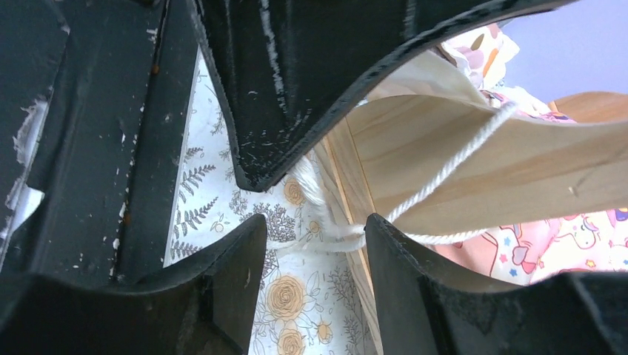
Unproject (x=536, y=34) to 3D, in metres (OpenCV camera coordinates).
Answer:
(0.507, -0.340, 0.731)

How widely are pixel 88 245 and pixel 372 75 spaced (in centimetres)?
23.3

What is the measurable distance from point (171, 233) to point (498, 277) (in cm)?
23.7

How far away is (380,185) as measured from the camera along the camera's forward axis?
0.213 meters

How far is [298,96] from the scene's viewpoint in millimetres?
103

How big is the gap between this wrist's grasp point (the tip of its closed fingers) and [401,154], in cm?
7.8

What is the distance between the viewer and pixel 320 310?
1.036 ft

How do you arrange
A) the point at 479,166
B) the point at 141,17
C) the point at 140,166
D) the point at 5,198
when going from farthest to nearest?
the point at 141,17 → the point at 140,166 → the point at 5,198 → the point at 479,166

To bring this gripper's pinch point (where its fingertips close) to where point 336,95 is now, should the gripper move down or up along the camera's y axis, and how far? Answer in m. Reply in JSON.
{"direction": "up", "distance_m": 0.045}

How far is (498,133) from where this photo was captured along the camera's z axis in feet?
0.492

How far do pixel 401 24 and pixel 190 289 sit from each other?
0.081m

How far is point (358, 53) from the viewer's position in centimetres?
9.1

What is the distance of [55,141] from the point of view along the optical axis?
0.228 m

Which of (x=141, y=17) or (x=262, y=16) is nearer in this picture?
(x=262, y=16)

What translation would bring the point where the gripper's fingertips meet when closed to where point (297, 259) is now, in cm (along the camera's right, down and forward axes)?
(-1.9, 6.0, 16.7)

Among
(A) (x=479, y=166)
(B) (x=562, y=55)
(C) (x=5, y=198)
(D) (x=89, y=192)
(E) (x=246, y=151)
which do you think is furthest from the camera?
(B) (x=562, y=55)

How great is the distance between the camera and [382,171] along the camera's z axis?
21.0 cm

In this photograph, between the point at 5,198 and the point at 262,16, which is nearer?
the point at 262,16

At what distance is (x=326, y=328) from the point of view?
1.031ft

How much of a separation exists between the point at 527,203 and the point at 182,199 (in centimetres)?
24.4

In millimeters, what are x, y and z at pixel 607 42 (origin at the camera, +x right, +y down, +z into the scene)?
(566, -271, 619)

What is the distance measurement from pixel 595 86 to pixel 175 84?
0.757 metres

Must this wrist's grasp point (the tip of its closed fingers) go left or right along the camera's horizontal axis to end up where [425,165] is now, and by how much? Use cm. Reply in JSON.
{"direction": "right", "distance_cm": 6.3}

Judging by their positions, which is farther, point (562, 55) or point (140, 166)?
point (562, 55)

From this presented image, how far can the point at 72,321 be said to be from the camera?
1.48 inches

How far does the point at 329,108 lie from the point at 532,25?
2.895 feet

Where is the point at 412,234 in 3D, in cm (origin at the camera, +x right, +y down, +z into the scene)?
(5.8, 3.2, 19.5)
